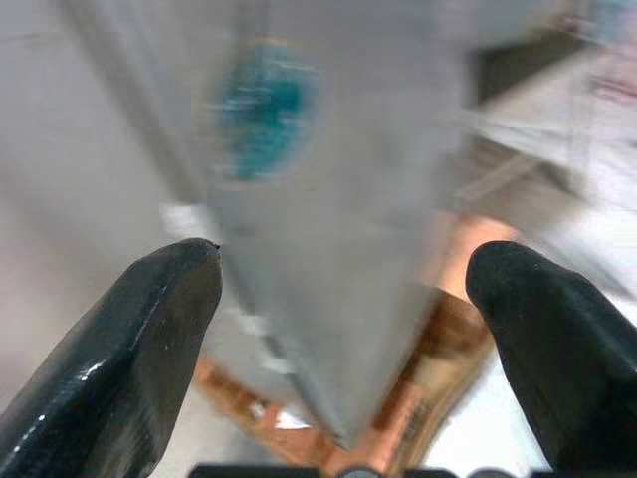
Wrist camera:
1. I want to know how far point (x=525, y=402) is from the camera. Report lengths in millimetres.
81
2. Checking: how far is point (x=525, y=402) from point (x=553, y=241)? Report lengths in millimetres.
1016
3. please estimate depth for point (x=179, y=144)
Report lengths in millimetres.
204
